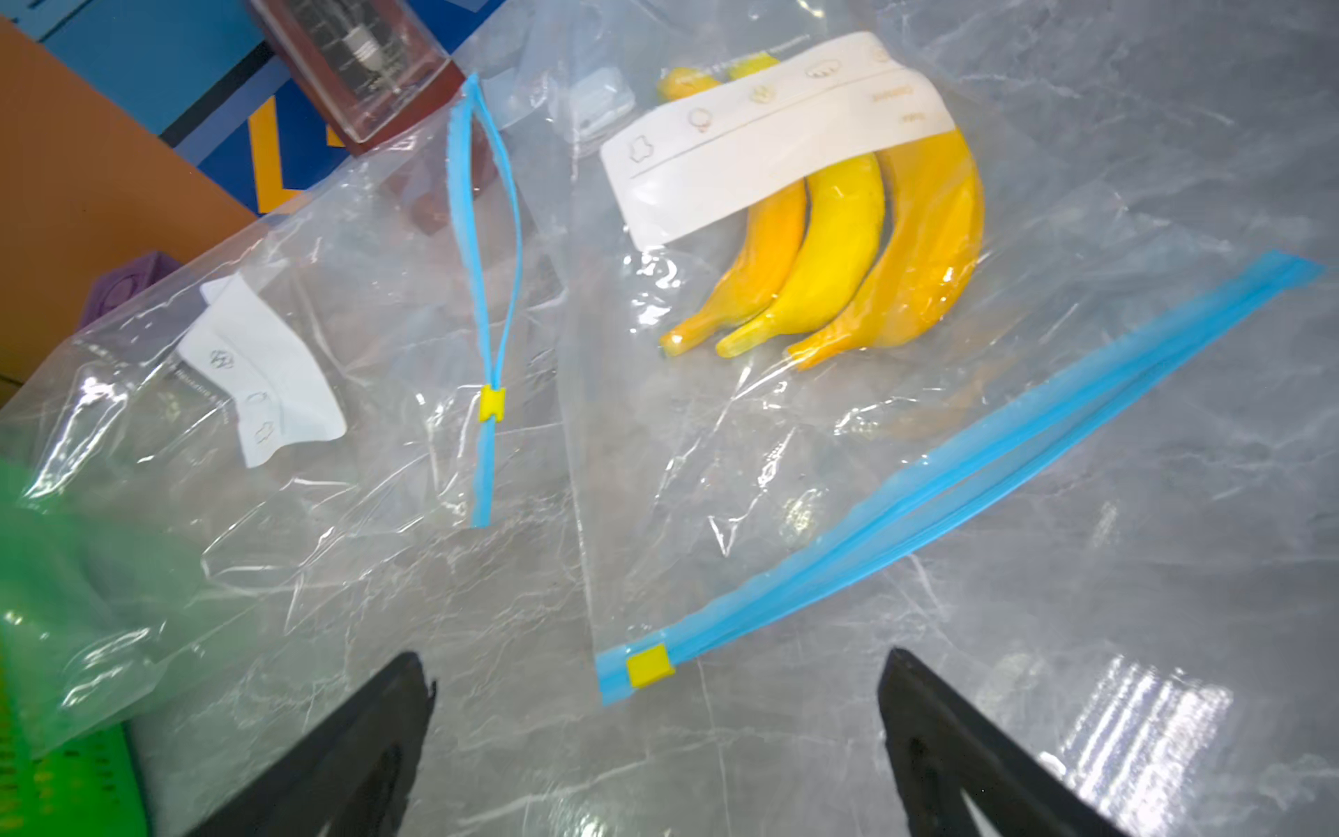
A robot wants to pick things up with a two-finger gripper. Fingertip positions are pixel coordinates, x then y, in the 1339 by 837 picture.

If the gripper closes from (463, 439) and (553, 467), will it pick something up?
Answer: Yes

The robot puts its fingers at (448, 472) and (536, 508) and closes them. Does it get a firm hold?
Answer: No

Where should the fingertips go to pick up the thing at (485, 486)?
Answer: [[474, 437], [544, 462]]

